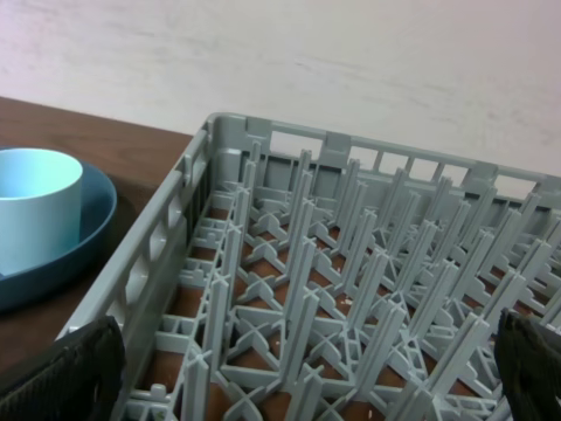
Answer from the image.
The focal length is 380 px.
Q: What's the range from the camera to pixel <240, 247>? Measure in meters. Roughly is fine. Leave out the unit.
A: 0.27
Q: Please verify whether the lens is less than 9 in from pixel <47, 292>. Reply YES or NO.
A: NO.
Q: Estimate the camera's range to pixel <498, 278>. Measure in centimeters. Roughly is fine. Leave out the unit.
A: 40
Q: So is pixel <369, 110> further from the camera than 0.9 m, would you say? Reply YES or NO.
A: NO.
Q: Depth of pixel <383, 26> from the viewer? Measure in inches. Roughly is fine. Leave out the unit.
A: 20
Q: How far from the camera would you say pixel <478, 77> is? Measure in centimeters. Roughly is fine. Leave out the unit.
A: 53
